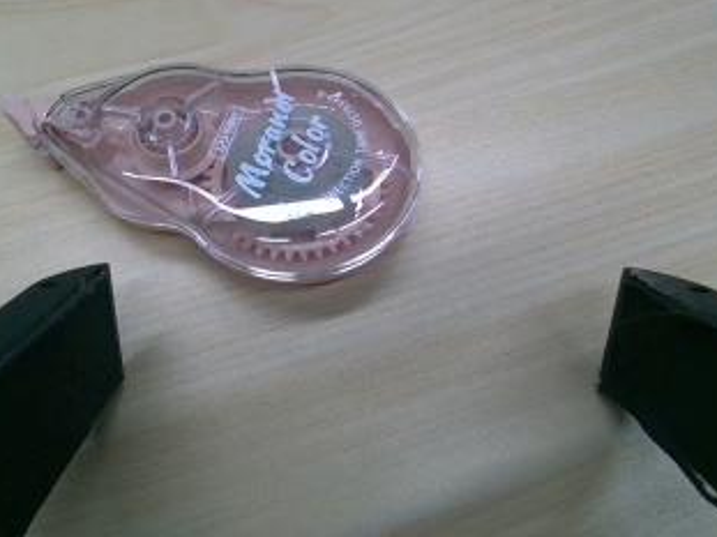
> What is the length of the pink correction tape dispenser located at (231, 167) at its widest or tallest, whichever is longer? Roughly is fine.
3 inches
